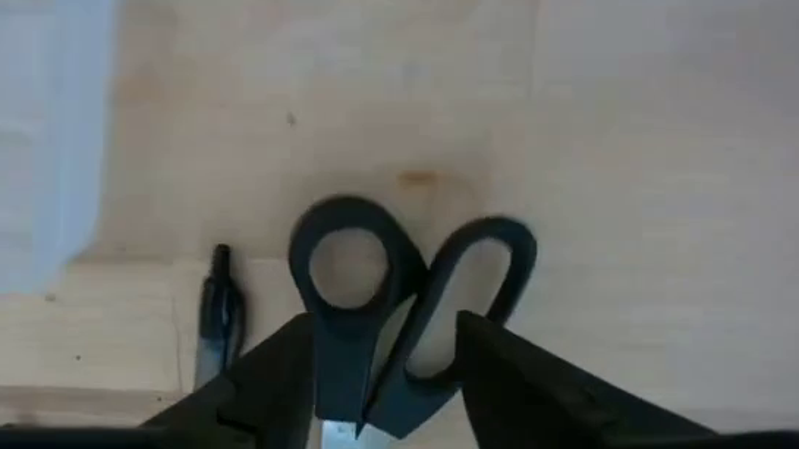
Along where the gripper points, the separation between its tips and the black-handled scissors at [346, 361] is 0.9 inches.
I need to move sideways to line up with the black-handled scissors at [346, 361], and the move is 0.3 inches to the left.
